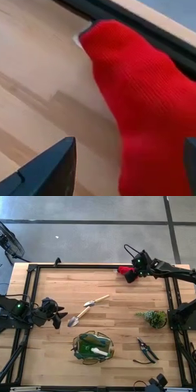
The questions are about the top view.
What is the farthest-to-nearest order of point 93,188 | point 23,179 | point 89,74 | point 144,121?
point 89,74 → point 93,188 → point 144,121 → point 23,179

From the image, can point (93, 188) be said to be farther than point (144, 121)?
Yes

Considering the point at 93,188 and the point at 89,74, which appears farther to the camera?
the point at 89,74

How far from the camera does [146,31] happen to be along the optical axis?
0.234 m

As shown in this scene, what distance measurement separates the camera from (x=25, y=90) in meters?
0.236

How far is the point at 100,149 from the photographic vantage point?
21.4 centimetres

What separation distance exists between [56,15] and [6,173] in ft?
0.489

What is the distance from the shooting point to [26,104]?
0.232 metres

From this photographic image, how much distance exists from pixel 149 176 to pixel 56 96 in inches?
4.25

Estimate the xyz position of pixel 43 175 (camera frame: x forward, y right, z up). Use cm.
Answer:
(7.1, -1.4, -2.1)

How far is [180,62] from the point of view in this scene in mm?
226

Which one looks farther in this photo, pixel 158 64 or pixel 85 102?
pixel 85 102

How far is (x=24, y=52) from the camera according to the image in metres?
0.248

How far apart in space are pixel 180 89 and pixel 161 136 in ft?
0.105

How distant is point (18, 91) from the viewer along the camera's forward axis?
0.237 meters

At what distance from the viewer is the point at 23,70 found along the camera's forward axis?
0.242 metres

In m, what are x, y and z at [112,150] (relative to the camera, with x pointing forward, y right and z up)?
(0.213, 0.012, -0.042)

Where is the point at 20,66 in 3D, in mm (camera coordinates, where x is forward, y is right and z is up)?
(244, -70, 28)

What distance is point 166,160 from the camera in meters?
0.160

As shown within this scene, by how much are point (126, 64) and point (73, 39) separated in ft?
0.290

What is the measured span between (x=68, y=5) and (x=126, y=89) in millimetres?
128

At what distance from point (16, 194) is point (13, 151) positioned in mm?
168

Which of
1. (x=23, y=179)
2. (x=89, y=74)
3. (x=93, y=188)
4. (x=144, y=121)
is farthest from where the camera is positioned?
(x=89, y=74)
